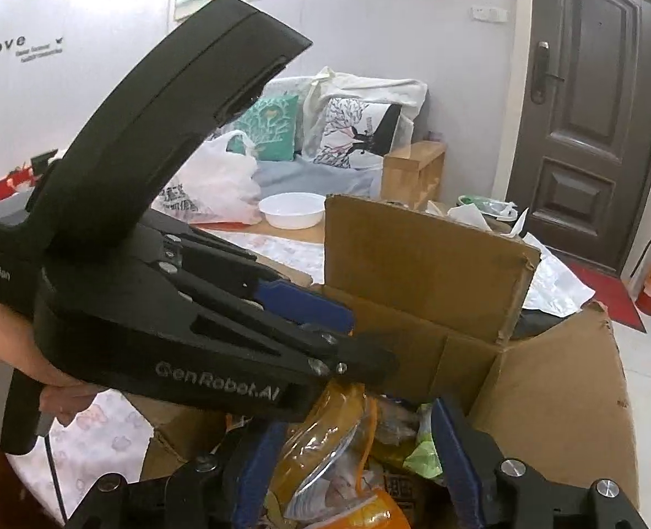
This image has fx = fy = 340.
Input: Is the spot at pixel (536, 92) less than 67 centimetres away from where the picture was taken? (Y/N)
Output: N.
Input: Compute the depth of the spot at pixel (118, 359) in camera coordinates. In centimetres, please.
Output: 6.4 centimetres.
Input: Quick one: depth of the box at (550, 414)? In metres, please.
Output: 0.108 metres.
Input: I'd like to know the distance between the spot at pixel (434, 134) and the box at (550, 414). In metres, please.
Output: 1.760 metres.
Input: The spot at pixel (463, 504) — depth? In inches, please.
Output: 2.6 inches.
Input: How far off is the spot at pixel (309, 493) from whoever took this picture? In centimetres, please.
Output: 10.9 centimetres.
